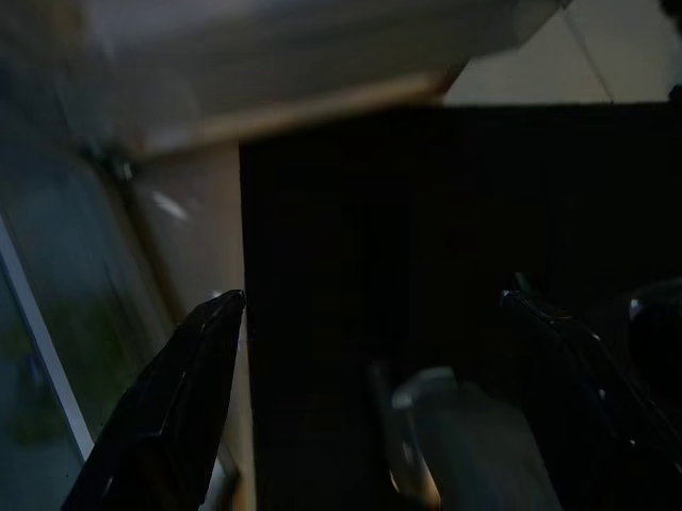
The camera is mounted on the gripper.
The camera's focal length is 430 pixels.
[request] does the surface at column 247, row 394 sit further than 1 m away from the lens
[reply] no
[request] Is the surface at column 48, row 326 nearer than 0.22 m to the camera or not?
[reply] no
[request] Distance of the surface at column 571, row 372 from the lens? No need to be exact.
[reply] 0.08 m
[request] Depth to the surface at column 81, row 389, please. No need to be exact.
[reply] 0.38 m
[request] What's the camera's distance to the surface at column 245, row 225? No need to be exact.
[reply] 0.65 m
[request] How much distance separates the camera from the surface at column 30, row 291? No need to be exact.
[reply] 0.38 m
